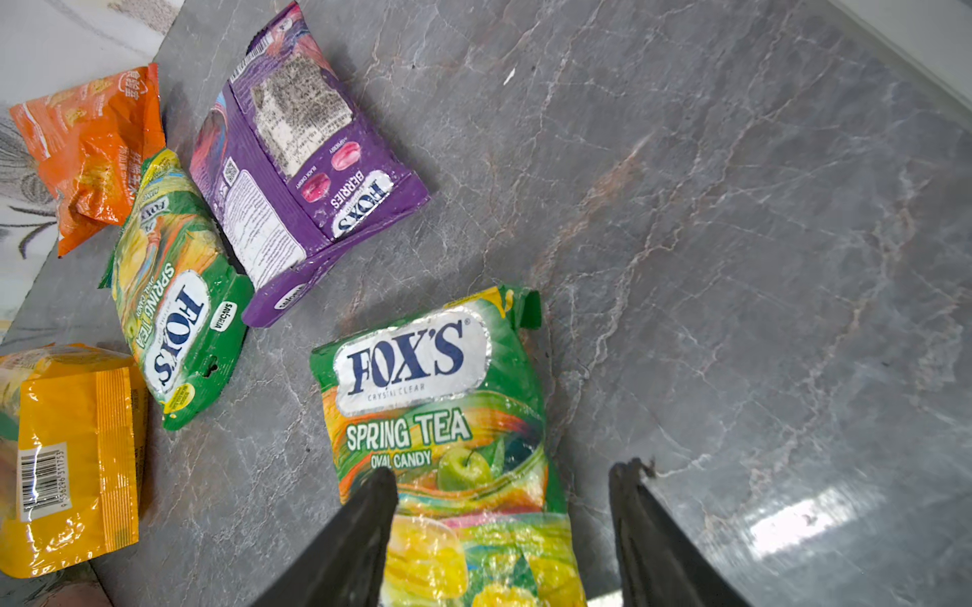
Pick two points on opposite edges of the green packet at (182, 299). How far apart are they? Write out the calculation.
True span ≈ 15.6 cm
Opposite edges: (135, 197), (222, 387)
Span in the image = √((222 − 135)² + (387 − 197)²) = 209 px
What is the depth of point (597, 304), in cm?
14.7
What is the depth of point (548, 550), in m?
0.12
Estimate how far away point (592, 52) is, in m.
0.15
